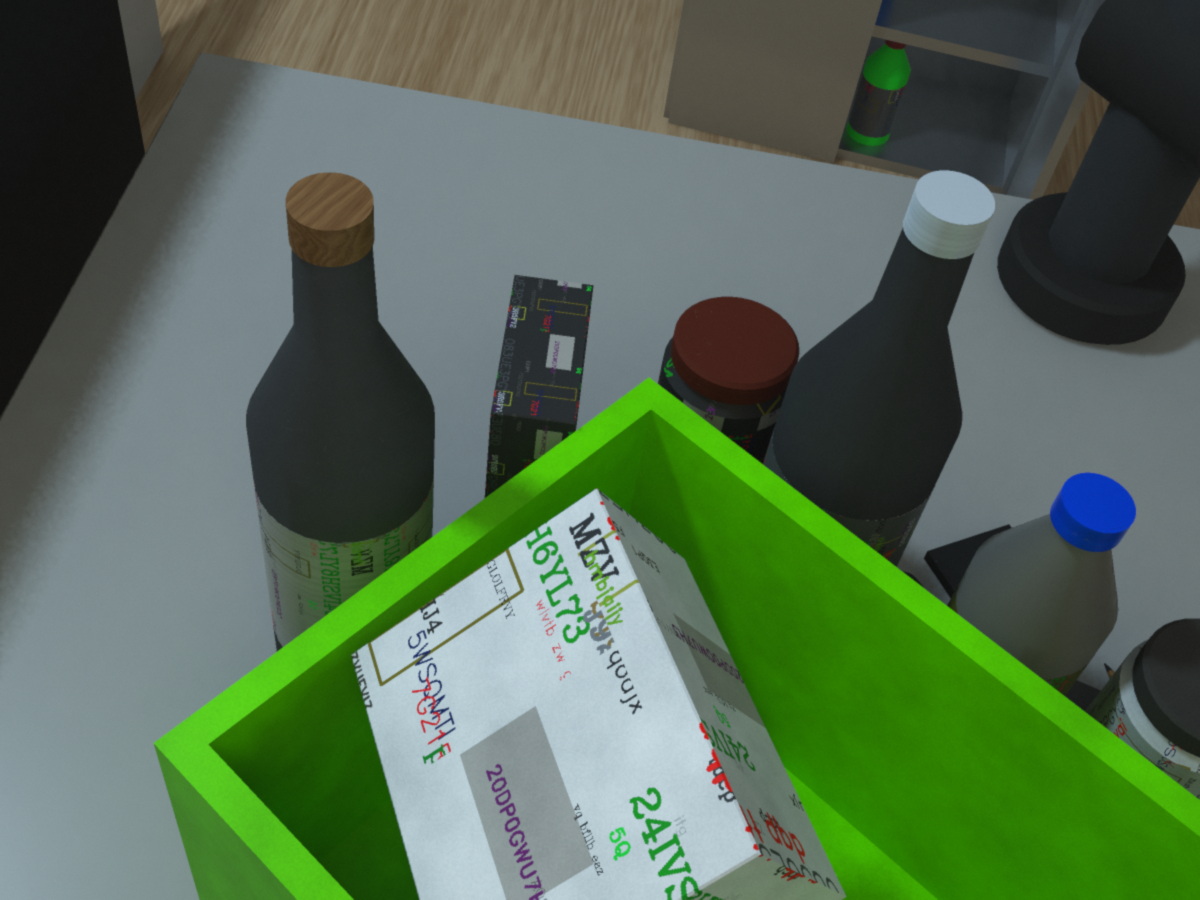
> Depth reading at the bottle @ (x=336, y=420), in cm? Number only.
54
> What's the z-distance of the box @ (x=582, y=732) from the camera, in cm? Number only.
47
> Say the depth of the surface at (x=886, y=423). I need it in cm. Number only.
58
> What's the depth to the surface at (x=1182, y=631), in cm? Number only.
61
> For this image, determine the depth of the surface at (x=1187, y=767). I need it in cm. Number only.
59
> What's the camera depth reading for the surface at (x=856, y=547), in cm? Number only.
58
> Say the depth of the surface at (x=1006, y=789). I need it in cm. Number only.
59
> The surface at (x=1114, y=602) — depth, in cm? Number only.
60
